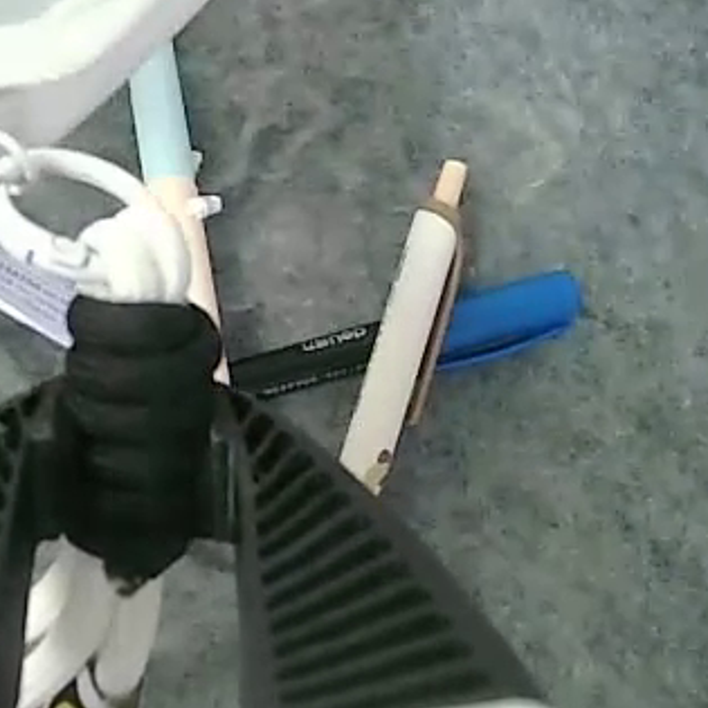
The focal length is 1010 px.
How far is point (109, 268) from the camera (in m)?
0.125
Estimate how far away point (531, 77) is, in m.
0.260
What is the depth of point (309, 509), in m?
0.106
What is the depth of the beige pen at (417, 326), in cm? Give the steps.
Physical size ~ 1.4 cm
Opposite edges: (384, 317), (442, 334)
Size in pixels = sqrt((442 - 384)**2 + (334 - 317)**2) = 60 px
Distance from the camera = focal length * physical size / size in pixels = 1010 * 1.4 / 60 = 23.6 cm
